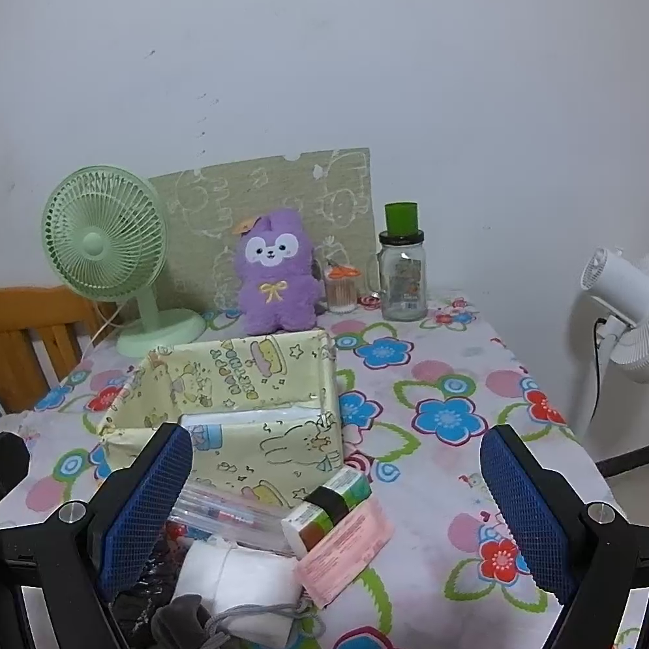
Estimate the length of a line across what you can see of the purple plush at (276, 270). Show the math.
True size: about 13.0 cm
Endpoints: (237, 275), (313, 267)
Apparent size = sqrt((313 - 237)^2 + (275 - 267)^2) = 76 px
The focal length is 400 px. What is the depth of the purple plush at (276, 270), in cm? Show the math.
Depth = focal length * true size / apparent size = 400 * 13.0 / 76 = 68.4 cm
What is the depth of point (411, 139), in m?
0.670
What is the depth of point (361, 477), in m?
0.279
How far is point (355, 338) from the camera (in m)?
0.607
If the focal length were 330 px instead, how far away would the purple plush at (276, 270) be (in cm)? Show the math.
Depth = focal length * true size / apparent size = 330 * 13.0 / 76 = 56.4 cm
